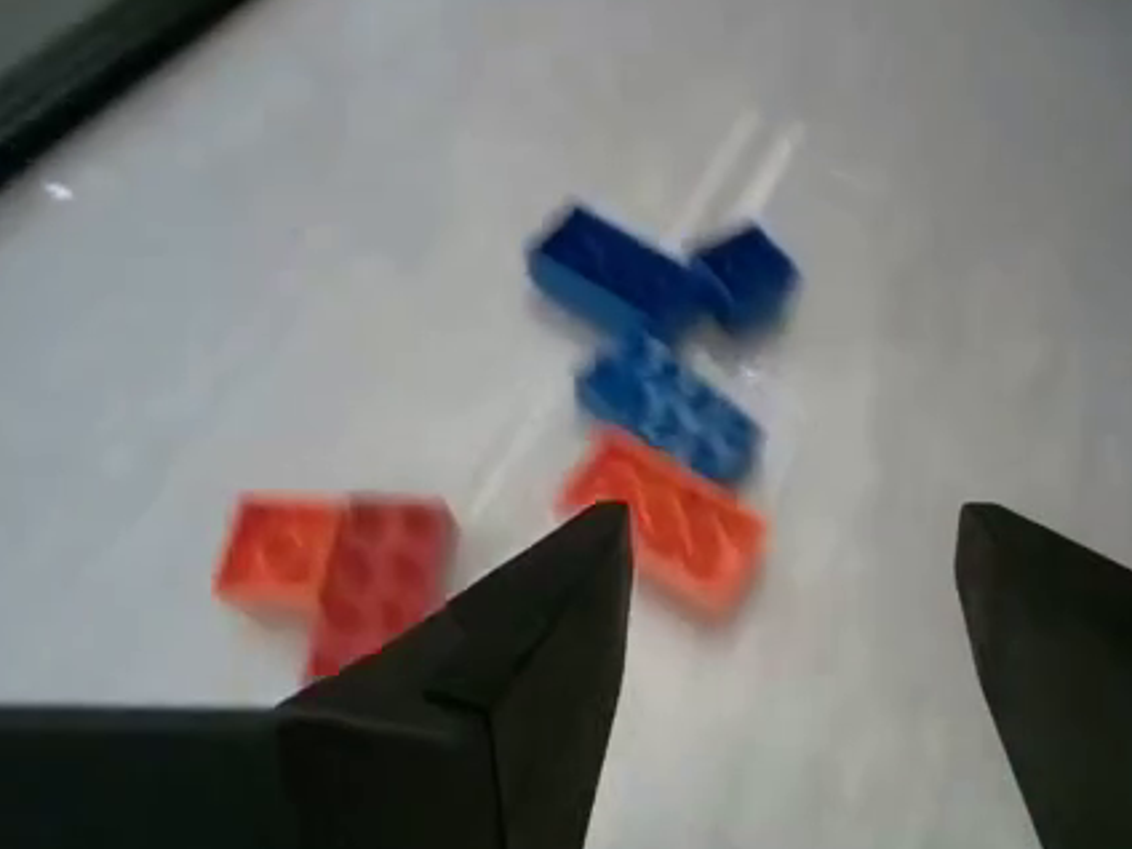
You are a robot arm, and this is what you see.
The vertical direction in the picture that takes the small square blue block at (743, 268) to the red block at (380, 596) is down.
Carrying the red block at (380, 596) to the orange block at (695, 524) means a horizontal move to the right in the frame.
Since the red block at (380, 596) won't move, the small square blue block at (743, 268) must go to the left in the image to meet it.
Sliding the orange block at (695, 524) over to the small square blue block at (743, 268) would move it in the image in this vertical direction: up.
